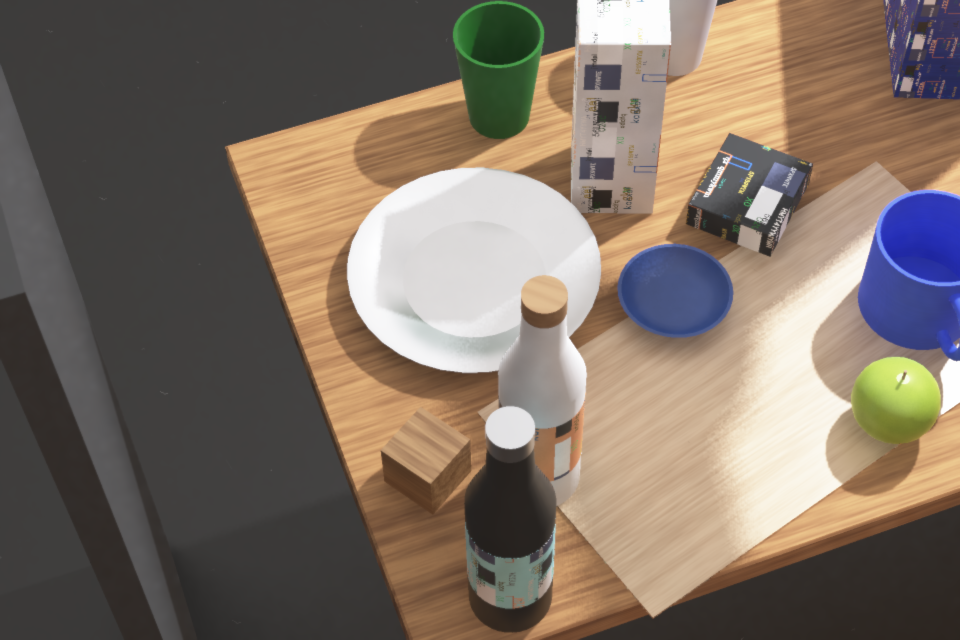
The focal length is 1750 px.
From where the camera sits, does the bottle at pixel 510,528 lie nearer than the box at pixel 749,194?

yes

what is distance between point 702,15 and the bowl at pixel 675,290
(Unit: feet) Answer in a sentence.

The distance from point 702,15 to the bowl at pixel 675,290 is 0.8 ft.

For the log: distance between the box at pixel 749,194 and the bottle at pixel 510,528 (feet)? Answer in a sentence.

The vector from the box at pixel 749,194 to the bottle at pixel 510,528 has a length of 1.4 ft.

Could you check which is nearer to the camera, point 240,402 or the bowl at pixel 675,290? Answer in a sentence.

In the depth comparison of point 240,402 and the bowl at pixel 675,290, the closer one is the bowl at pixel 675,290.

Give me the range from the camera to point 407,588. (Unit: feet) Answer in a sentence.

The z-distance from the camera to point 407,588 is 4.1 ft.

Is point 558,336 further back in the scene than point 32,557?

no

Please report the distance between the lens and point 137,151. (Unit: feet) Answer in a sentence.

From where the picture was taken, point 137,151 is about 7.6 ft away.

